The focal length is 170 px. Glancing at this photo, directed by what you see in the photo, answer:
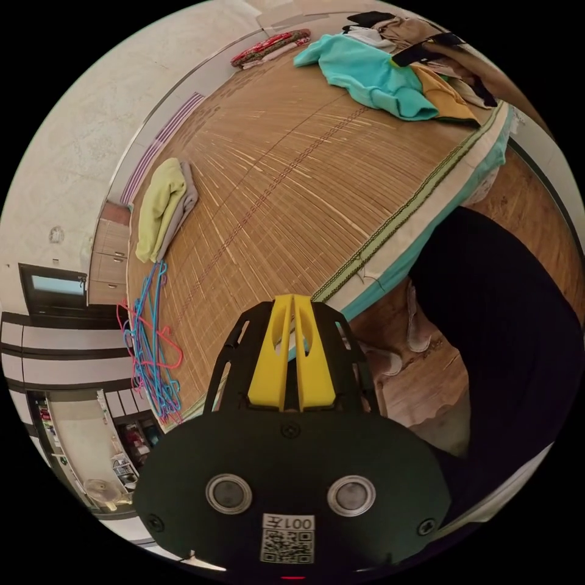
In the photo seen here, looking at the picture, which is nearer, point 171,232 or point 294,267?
point 294,267

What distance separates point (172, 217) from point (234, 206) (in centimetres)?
21.5

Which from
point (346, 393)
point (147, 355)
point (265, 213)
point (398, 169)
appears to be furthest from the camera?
point (147, 355)

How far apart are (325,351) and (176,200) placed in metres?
0.458

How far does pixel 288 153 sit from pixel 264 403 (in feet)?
1.078

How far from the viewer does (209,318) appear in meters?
0.273

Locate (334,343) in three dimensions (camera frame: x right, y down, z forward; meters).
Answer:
(0.020, 0.024, 0.085)

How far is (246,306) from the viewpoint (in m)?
0.233

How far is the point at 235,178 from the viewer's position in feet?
0.937

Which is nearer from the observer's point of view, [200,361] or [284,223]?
[284,223]

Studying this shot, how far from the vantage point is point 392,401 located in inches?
22.53

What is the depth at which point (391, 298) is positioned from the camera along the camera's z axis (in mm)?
615

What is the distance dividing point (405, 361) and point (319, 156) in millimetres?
706

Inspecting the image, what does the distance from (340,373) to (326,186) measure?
212 mm

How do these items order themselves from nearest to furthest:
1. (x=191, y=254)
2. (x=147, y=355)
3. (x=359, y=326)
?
(x=191, y=254), (x=147, y=355), (x=359, y=326)

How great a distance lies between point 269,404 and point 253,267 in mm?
198

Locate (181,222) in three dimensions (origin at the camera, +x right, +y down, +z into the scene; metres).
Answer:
(-0.296, -0.192, 0.363)

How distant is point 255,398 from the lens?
0.201 feet

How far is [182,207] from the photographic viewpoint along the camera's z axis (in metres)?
0.334

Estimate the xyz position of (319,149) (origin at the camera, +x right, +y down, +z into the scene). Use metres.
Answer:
(0.035, -0.221, 0.201)

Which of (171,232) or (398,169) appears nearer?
(398,169)

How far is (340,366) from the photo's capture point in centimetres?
7.3

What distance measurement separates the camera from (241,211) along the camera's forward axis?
0.260 metres
